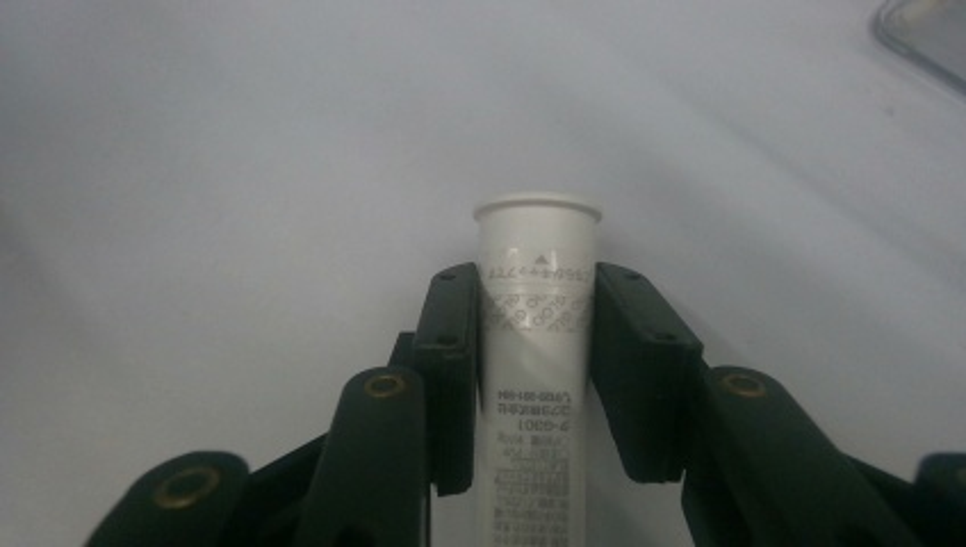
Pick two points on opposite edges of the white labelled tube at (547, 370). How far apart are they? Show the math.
Real size ≈ 1.7 cm
Edges: (484, 370), (584, 370)
Size in the image = 584 - 484 = 100 px
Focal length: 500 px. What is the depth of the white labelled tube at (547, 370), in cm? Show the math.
Distance from the camera = focal length · real size / size in the image = 500 · 1.7 / 100 = 8.5 cm
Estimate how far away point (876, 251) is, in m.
0.117
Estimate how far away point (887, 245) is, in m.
0.117
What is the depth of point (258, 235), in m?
0.131
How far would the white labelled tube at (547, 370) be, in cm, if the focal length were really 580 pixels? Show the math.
Distance from the camera = focal length · real size / size in the image = 580 · 1.7 / 100 = 9.9 cm
